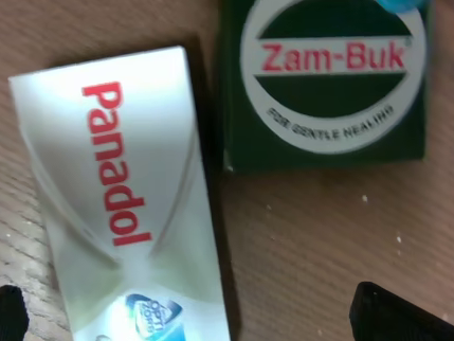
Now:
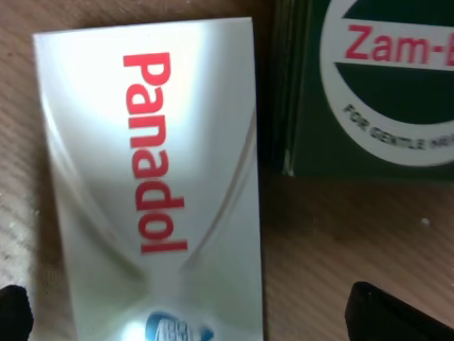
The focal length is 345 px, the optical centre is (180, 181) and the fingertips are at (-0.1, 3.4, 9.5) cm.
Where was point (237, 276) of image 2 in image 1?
[196, 259]
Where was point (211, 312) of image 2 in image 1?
[177, 291]
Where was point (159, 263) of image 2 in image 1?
[129, 253]
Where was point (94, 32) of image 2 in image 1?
[58, 70]
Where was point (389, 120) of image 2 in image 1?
[307, 117]
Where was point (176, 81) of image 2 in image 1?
[127, 103]
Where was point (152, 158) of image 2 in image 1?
[115, 167]
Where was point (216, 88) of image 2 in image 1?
[160, 106]
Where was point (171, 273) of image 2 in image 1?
[140, 261]
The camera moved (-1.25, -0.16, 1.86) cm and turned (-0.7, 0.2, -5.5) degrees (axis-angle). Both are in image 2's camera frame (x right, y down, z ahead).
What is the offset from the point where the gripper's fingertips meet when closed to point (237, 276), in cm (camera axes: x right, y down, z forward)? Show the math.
Same point in image 1: (196, 259)
Lens distortion: small
With the camera's turn undone = (196, 259) rotated by (0.7, -0.2, 5.5) degrees = (187, 256)
Disparity in x = 187 − 237 = -50 px
Pixels from centre = 187 − 180 = 7 px
Depth = (focal length × move right − pixels from centre × move ahead) ÷ disparity = (345 × (-1.25) − 7 × 1.86) ÷ (-50) = (-431.25 − 13.02) ÷ (-50) = -444.27 ÷ (-50) = 8.9 cm
Right of the camera = (x − centre x) × depth ÷ focal length = (237 − 180) × 8.9 ÷ 345 = 1.5 cm
Down from the camera = (y − centre y) × depth ÷ focal length = (276 − 181) × 8.9 ÷ 345 = 2.5 cm
From the fingertips = (right, down, depth) − fingertips = (1.5, 2.5, 8.9) − (-0.1, 3.4, 9.5) = (1.6, -0.9, -0.6) cm
Would the fingertips close on that exact spot? maybe
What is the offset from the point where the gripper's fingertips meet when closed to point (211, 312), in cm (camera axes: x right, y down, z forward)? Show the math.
Same point in image 1: (177, 291)
Lens distortion: small
With the camera's turn undone = (177, 291) rotated by (0.7, -0.2, 5.5) degrees = (166, 286)
Disparity in x = 166 − 211 = -45 px
Pixels from centre = 166 − 180 = -14 px
Depth = (focal length × move right − pixels from centre × move ahead) ÷ disparity = (345 × (-1.25) − (-14) × 1.86) ÷ (-45) = (-431.25 − (-26.04)) ÷ (-45) = -405.21 ÷ (-45) = 9.0 cm
Right of the camera = (x − centre x) × depth ÷ focal length = (211 − 180) × 9.0 ÷ 345 = 0.8 cm
Down from the camera = (y − centre y) × depth ÷ focal length = (312 − 181) × 9.0 ÷ 345 = 3.4 cm
From the fingertips = (right, down, depth) − fingertips = (0.8, 3.4, 9.0) − (-0.1, 3.4, 9.5) = (0.9, 0.0, -0.5) cm
Would the fingertips close on that exact spot? yes
